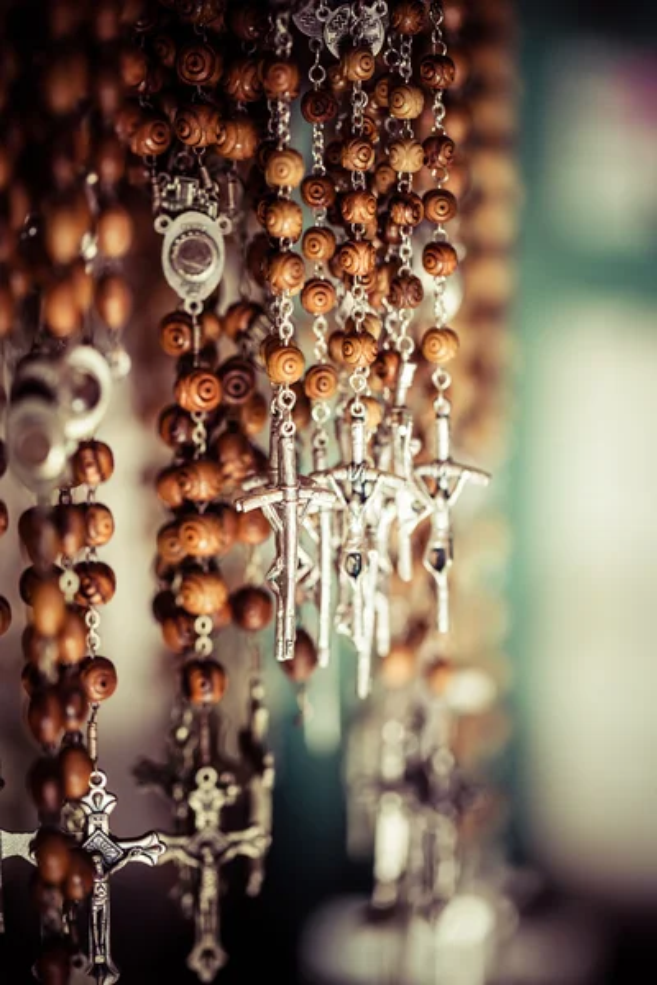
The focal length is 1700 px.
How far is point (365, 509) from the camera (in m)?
0.286
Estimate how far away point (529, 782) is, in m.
0.368
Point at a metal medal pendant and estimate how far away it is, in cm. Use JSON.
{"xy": [192, 256], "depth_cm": 29.3}
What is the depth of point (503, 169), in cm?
34.9
